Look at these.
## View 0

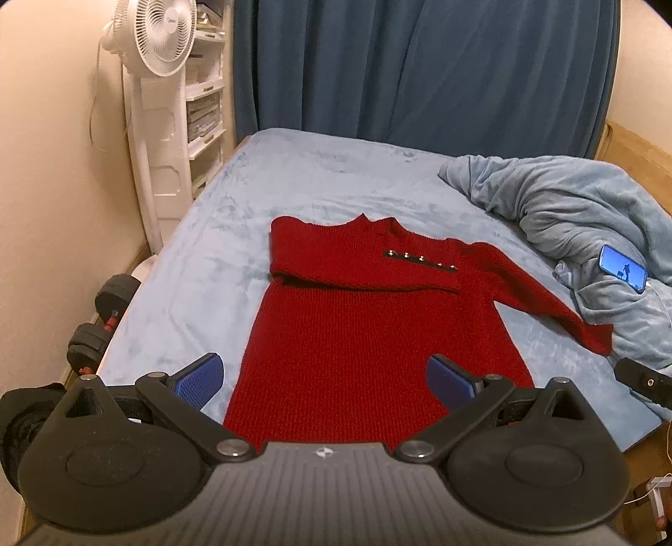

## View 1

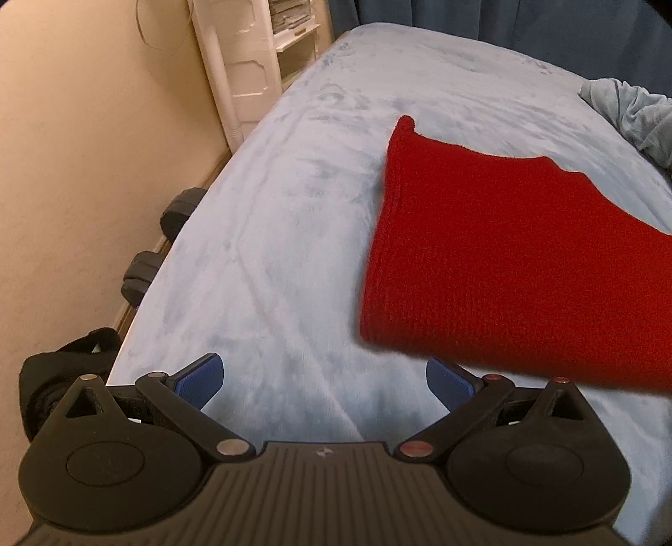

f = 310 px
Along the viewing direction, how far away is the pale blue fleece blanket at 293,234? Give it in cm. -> 30.7 centimetres
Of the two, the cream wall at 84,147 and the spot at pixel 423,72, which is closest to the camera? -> the cream wall at 84,147
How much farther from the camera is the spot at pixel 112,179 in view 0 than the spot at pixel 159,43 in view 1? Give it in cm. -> 30.6 centimetres
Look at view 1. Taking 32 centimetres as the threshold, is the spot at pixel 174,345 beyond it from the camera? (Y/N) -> N
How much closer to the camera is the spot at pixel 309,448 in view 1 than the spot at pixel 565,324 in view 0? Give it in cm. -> 47.8 centimetres
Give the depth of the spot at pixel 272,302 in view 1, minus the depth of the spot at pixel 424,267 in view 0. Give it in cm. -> -36.2 centimetres
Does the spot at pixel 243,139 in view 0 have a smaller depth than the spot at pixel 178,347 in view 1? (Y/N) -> N
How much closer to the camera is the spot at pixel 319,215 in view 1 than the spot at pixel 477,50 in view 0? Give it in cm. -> 71.4 centimetres
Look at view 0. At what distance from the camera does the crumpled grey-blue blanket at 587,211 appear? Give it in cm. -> 61.8 centimetres
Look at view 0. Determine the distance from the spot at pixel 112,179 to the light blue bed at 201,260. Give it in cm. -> 68.7 centimetres
